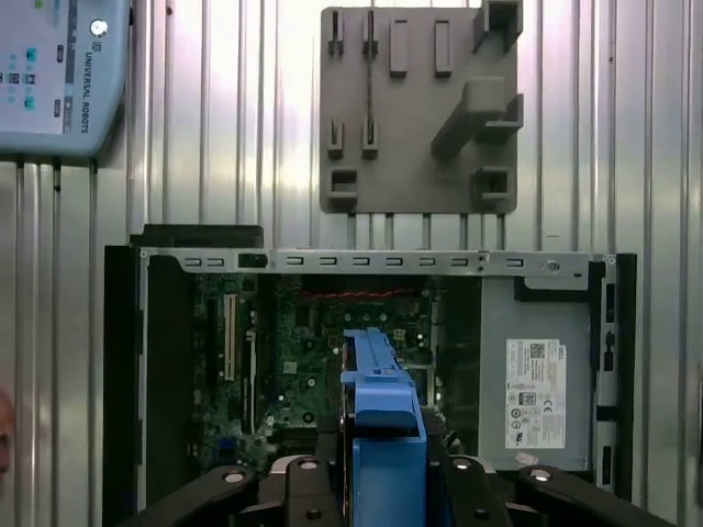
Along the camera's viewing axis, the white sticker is 307 mm out.
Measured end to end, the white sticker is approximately 77 mm.
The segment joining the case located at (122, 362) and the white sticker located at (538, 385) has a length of 288 mm.
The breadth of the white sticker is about 42 mm.
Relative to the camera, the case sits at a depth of 292 mm.
